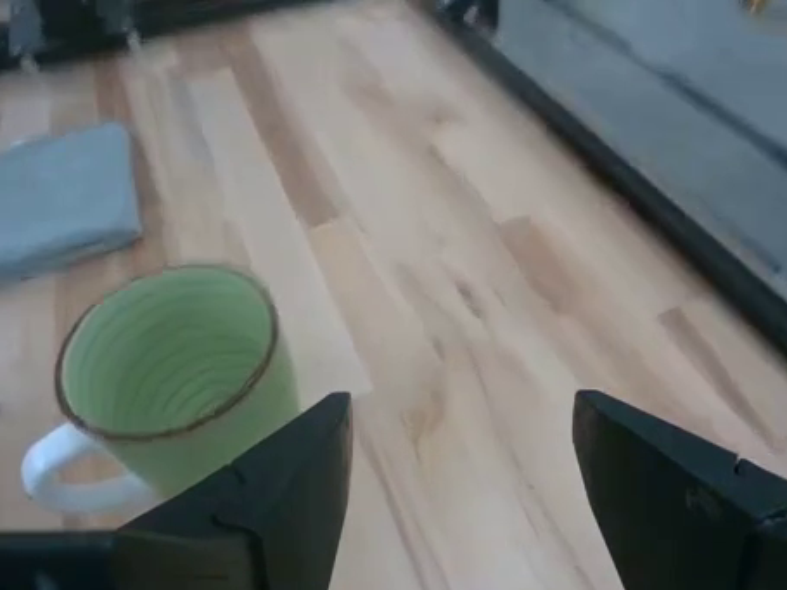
<question>Suppose two grippers wait at opposite side edges of the image. Which one, right or left, has the longer reach to the handle?
A. right B. left</question>
<answer>A.</answer>
<question>Do you agree or disagree: the gripper isn't to the left of the green mug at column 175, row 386 in the wrist camera image.
A. agree B. disagree</question>
<answer>A.</answer>
<question>Does moving the handle to the image centre require increasing its x-coordinate?
A. yes B. no</question>
<answer>A.</answer>
<question>Would turning the camera left swing it toward or away from the green mug?
A. toward B. away from</question>
<answer>A.</answer>
